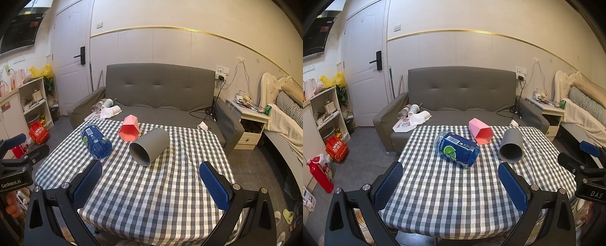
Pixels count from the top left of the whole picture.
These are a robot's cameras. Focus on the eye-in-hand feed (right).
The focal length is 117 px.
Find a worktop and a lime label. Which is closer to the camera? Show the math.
Worktop: pixel (450, 204), depth ≈ 20.5 cm
Lime label: pixel (457, 151), depth ≈ 27.7 cm
Compare the depths: 20.5 < 27.7
Closer: worktop
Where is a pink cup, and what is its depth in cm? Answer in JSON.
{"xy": [481, 133], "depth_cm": 39.0}
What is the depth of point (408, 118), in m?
1.006
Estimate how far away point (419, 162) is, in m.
0.310
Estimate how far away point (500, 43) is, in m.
0.925
